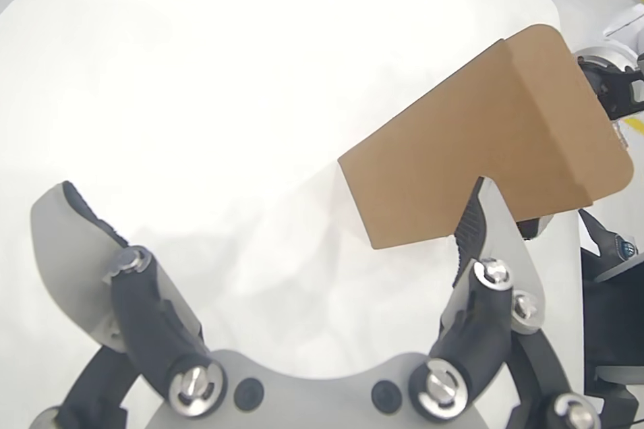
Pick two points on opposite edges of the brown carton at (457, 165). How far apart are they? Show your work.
True size: about 16.6 cm
Opposite edges: (361, 214), (595, 97)
Apparent size = sqrt((595 - 361)^2 + (214 - 97)^2) = 262 px
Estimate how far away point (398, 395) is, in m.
0.058
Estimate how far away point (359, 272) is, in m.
0.254
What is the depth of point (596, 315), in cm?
65.9
